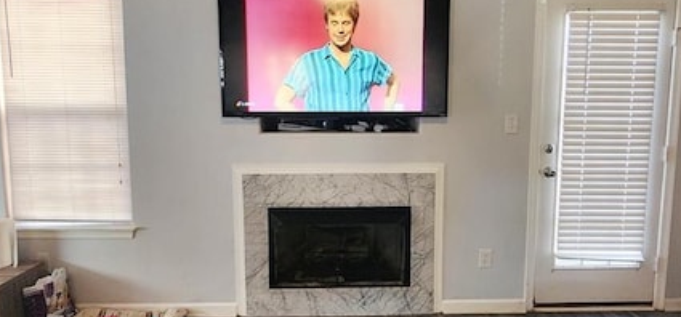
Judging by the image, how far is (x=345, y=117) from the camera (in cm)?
279

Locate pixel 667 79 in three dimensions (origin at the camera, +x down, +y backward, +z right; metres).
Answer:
(-0.48, -2.78, 1.96)

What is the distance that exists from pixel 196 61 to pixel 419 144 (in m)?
1.41

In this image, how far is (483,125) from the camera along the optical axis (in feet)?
9.30

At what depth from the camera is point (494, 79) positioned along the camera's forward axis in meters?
2.79

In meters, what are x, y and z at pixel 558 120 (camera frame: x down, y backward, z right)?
(-0.23, -2.82, 1.32)

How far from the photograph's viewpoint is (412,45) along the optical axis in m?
2.72

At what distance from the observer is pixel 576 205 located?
2.89 m

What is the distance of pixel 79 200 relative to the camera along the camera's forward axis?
9.50 ft

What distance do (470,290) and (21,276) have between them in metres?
2.63

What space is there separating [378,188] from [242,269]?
0.98 meters

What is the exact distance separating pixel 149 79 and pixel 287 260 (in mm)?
1367

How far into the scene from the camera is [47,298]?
272cm

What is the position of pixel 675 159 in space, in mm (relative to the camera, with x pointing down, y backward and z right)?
(4, -2856, 2059)

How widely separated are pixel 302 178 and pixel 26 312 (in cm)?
172

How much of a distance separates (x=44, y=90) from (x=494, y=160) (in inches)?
108

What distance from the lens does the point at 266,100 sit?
2.74 m

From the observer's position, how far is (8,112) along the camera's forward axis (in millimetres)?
2815
